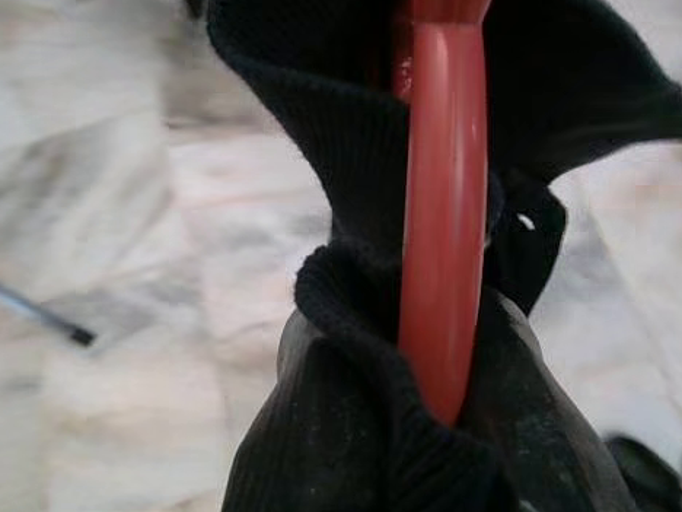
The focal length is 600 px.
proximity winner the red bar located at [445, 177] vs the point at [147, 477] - The red bar located at [445, 177]
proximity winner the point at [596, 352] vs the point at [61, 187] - The point at [596, 352]
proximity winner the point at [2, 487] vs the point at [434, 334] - The point at [434, 334]
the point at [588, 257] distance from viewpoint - 802 mm
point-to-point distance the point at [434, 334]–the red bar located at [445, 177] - 16 mm
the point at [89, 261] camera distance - 905 mm
